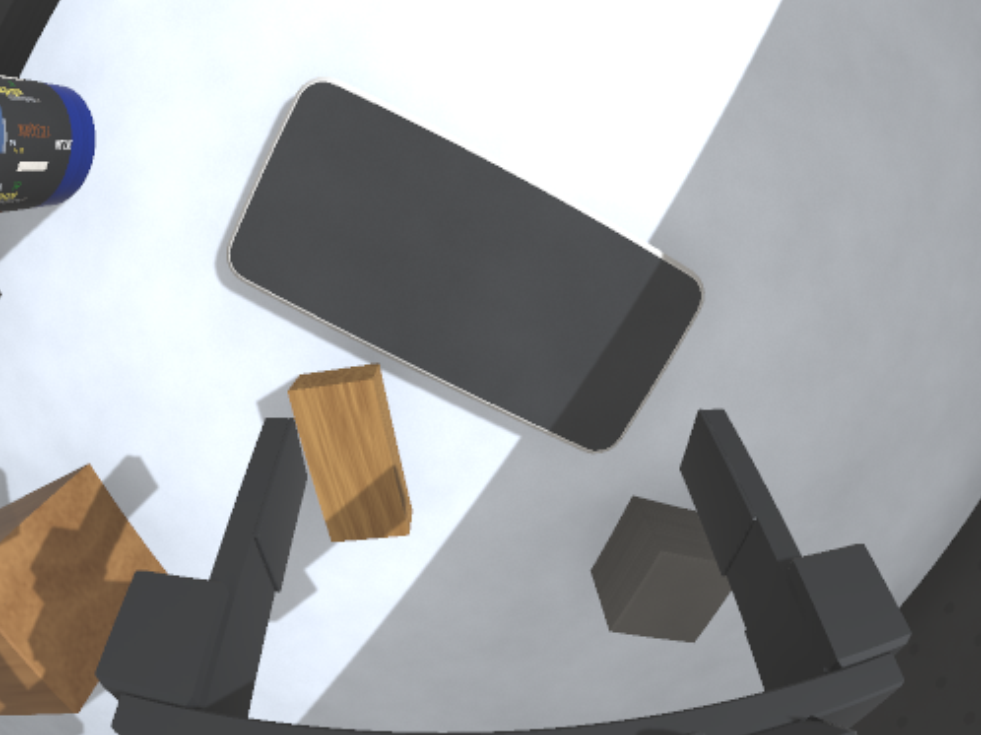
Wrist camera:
Should the TCP slide left or right to align with the block at (x=28, y=600)? Format: JSON
Answer: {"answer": "left"}
Give the up/down error between the gripper's forward axis and the surface at (x=288, y=253), measured in the wrist camera view. Measure in inches. Format: JSON Count up as positive.
Answer: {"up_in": 0.3}
The gripper needs to line up with the phone; what side-to-side move does that take? Measure in inches. Format: JSON Count left as positive.
Answer: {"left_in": 0.2}
how far is the surface at (x=731, y=359) in front of gripper along the direction its pointing
Measure in inches. Format: JSON
Answer: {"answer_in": 2.8}
Is the fingertip distance to the cube at (x=658, y=574) shorter than 6.1 in? Format: JSON
Answer: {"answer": true}
In the gripper's camera frame: up or down to point at the block at (x=28, y=600)? Format: JSON
Answer: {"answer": "down"}
